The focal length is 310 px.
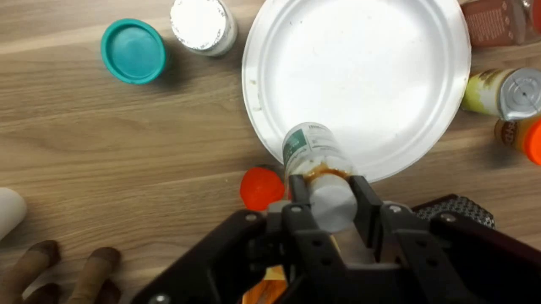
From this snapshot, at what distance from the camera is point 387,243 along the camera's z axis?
0.117m

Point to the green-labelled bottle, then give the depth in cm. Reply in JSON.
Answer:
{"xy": [310, 145], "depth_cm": 18.8}

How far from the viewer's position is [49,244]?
1.148ft

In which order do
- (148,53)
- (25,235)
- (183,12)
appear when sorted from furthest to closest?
(25,235)
(148,53)
(183,12)

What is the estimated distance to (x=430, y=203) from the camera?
0.356 meters

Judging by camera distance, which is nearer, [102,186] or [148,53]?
[148,53]

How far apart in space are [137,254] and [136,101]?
18.2cm

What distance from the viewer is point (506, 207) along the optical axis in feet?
1.204

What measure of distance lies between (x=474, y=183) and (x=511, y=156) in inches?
1.92

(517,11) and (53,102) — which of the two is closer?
(517,11)

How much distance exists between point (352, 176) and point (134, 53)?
0.203 meters

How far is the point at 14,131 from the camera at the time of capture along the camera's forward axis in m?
0.319

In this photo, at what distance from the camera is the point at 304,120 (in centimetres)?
32.5

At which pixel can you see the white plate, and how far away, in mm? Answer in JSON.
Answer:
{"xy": [359, 80], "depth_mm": 315}

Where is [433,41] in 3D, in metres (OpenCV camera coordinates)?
(0.157, -0.110, 0.303)

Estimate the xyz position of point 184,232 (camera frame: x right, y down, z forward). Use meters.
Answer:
(-0.102, 0.092, 0.360)

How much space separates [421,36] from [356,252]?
0.820ft

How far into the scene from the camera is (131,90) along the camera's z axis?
1.022 ft

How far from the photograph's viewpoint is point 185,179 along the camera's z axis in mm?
341
